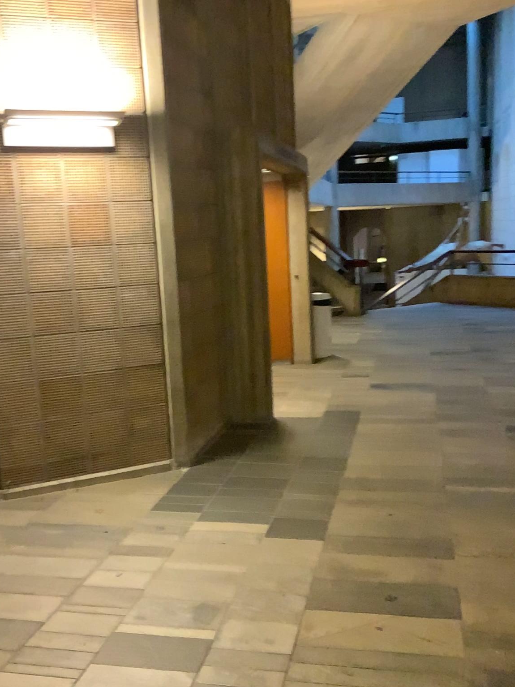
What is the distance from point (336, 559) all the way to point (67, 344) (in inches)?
80.7

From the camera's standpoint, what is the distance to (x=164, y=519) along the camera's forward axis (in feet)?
12.4

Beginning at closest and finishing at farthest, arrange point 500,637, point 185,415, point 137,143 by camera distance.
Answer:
point 500,637 → point 137,143 → point 185,415

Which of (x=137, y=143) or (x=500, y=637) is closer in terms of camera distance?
(x=500, y=637)

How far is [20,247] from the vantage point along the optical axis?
161 inches

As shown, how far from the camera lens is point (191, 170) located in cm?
485

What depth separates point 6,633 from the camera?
275 cm

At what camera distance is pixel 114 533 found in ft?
11.9

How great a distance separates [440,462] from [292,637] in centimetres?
209

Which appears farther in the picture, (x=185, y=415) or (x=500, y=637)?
(x=185, y=415)

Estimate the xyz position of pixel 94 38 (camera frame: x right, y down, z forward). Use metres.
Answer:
(-0.93, -1.74, 4.09)

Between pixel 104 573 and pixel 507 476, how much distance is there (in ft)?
7.78

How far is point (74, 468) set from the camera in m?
4.39

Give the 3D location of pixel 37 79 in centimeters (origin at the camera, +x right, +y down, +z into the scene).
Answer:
(-123, -147, 400)

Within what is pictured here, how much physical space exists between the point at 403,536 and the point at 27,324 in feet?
7.86

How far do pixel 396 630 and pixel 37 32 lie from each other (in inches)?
139

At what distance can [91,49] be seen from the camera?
13.4ft

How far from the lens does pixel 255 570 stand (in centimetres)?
318

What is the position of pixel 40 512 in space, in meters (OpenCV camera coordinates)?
(-1.19, 0.93, 3.94)

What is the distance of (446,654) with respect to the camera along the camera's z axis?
2489 millimetres

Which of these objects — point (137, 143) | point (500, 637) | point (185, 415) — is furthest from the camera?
point (185, 415)

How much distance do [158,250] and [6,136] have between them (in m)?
1.06
